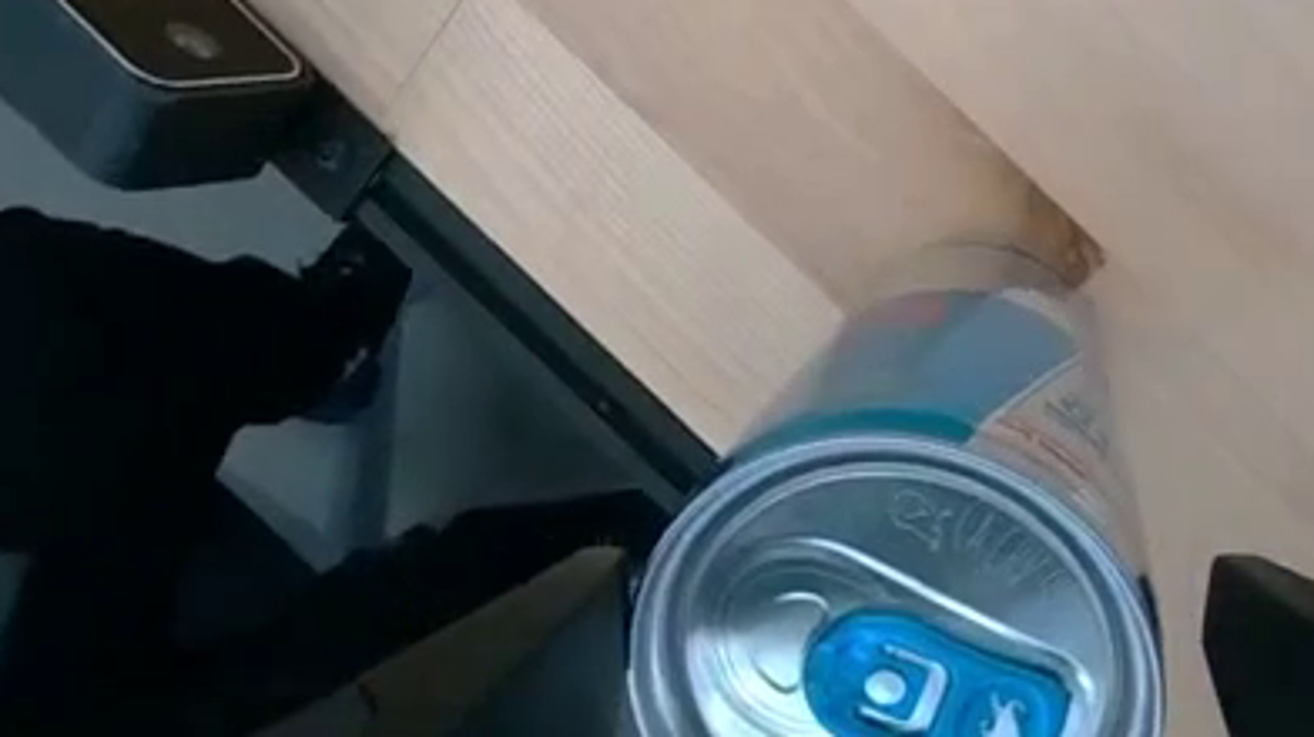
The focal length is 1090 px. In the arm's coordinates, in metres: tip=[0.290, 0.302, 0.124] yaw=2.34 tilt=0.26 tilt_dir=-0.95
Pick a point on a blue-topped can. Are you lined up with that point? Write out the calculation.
Blue-topped can: at (896, 675)
Spot straight below the gripper: (927, 575)
Gap right in the picture ~ -0.001 m
Gap up in the picture ~ -0.007 m
Picture right, in the arm's axes = (cos(yaw), sin(yaw)) = (cos(2.34), sin(2.34)) = (-0.696, 0.718)
Picture up, in the arm's axes = (-sin(yaw), cos(yaw)) = (-0.718, -0.696)
Move = gap right * picture right + gap up * picture up = -0.001 * (-0.696, 0.718) + (-0.007) * (-0.718, -0.696) = (0.006, 0.004) m
Target = tip + move = (0.290, 0.302) + (0.006, 0.004) = (0.296, 0.306) m
Length of the move = sqrt(0.006**2 + 0.004**2) = 0.007 m
Lined up (within 0.02 m)? 0.007 < 0.02, so yes
